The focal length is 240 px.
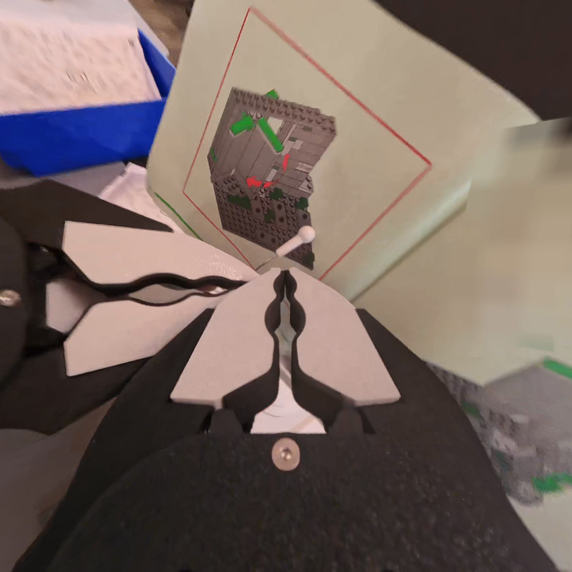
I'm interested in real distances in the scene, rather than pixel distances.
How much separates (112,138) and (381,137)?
0.47 m

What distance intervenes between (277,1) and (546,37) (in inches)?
4.71

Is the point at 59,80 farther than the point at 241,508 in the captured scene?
Yes

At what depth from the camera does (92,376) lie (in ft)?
0.31

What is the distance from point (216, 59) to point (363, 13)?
9.1cm

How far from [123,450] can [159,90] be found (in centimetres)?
67.2

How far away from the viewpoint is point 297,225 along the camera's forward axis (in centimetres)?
15.4

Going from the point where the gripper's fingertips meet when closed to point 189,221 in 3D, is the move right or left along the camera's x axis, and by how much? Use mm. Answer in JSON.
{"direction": "left", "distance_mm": 81}

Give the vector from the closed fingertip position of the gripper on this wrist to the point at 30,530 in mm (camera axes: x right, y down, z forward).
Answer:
(-239, 237, 80)

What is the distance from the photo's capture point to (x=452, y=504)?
0.140 ft

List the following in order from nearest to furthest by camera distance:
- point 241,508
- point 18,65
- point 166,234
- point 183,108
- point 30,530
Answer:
point 241,508, point 166,234, point 183,108, point 30,530, point 18,65

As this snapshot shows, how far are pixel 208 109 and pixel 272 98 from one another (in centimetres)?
5.1

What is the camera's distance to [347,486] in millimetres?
45

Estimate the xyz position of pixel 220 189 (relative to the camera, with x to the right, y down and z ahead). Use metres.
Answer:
(-0.049, -0.071, 0.177)

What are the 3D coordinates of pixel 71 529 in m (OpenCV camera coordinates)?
(-0.038, 0.043, 0.043)

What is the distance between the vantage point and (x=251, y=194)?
0.17 m

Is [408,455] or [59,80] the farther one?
[59,80]

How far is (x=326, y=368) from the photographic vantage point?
0.236 ft

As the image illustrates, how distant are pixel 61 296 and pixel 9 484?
28.3 cm

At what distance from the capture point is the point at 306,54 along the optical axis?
124mm

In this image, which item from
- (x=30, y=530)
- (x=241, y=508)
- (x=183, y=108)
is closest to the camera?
(x=241, y=508)

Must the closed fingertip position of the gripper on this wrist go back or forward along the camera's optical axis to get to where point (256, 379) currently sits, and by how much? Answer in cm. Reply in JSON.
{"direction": "back", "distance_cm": 7.6}

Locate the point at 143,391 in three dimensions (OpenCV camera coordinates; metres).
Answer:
(-0.039, 0.029, 0.065)

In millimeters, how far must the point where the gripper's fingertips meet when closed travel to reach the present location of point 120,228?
85

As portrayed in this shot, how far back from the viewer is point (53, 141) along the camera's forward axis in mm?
350

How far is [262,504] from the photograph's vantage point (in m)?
0.04

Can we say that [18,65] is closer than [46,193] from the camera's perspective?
No
